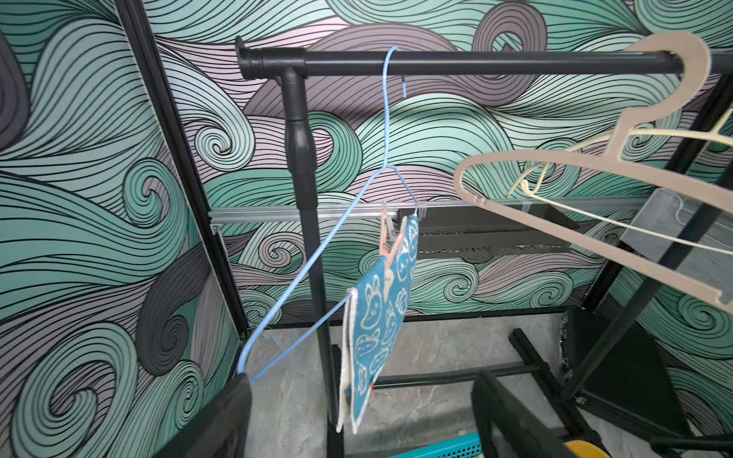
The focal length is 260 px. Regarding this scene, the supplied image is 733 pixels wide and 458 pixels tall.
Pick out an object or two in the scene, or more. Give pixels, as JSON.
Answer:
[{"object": "blue wire hanger", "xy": [385, 118]}]

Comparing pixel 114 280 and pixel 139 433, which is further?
pixel 139 433

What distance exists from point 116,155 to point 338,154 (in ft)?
1.32

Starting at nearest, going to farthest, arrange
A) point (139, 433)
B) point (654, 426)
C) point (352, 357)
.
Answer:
point (352, 357), point (139, 433), point (654, 426)

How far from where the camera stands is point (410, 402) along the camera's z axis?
2.128ft

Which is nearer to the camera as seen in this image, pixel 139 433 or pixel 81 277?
pixel 81 277

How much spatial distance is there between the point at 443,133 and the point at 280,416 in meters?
0.75

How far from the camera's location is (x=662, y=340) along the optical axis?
716mm

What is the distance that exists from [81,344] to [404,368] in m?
0.66

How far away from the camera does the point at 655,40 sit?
256 mm

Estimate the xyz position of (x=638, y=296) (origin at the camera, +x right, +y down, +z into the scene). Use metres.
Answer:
(0.490, 0.103, 0.452)

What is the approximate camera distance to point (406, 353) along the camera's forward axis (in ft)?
2.48

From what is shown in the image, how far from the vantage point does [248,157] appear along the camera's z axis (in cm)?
59.8

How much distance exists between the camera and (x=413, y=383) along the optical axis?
0.67 m

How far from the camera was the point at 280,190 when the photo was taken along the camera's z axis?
0.65 metres

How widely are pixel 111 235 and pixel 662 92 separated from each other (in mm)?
1140

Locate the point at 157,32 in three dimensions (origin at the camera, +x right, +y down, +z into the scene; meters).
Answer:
(-0.374, -0.346, 0.470)

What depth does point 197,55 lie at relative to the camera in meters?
0.49
